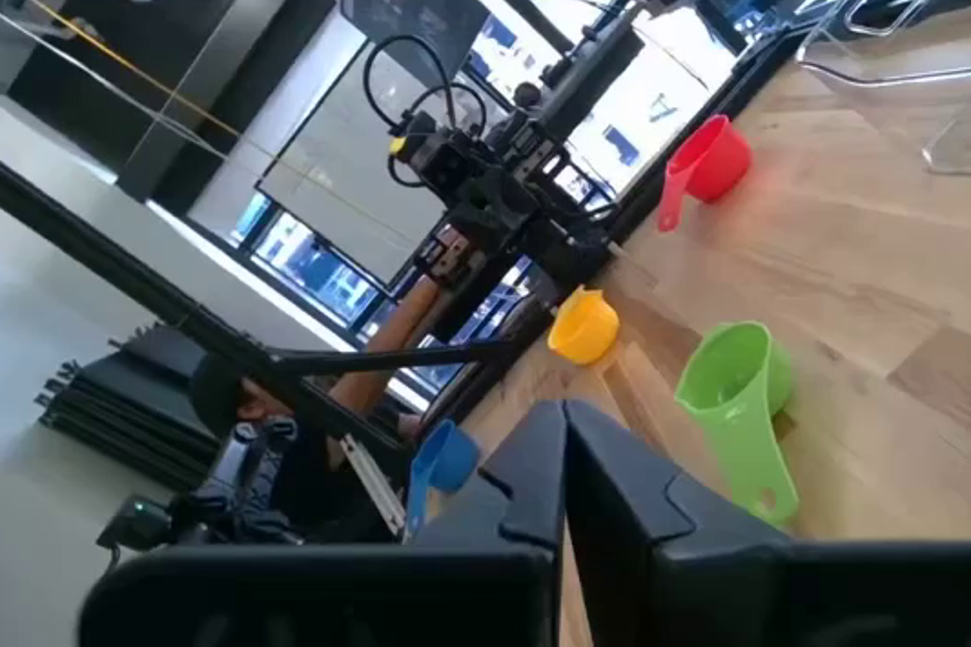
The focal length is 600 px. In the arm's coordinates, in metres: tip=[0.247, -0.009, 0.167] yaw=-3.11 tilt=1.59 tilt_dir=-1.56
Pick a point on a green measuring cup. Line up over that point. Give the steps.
Green measuring cup: pixel (727, 354)
Spot straight below the gripper: below the image
Gap right in the image ≈ 0.017 m
Gap up in the image ≈ 0.250 m
Image right, in the arm's axes = (cos(yaw), sin(yaw)) = (cos(-3.11), sin(-3.11)) = (-1.000, -0.032)
Image up, in the arm's axes = (-sin(yaw), cos(yaw)) = (0.032, -1.000)
Move = gap right × image right + gap up × image up = 0.017 × (-1.000, -0.032) + 0.250 × (0.032, -1.000) = (-0.009, -0.251) m
New position = tip + move = (0.247, -0.009) + (-0.009, -0.251) = (0.238, -0.260) m
Distance to move = √((-0.009)² + (-0.251)²) = 0.251 m
Lined up before the move (within 0.02 m)? 0.251 ≥ 0.02, so no
